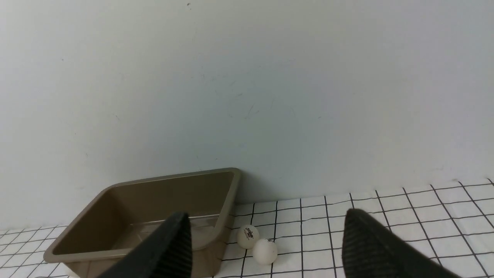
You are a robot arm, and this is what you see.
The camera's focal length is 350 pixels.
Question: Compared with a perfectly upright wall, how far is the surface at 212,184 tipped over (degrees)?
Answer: 5

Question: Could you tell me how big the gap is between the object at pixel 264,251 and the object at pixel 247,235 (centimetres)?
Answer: 2.3

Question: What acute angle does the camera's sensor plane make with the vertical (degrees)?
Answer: 23

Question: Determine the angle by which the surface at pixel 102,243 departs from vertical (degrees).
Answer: 2

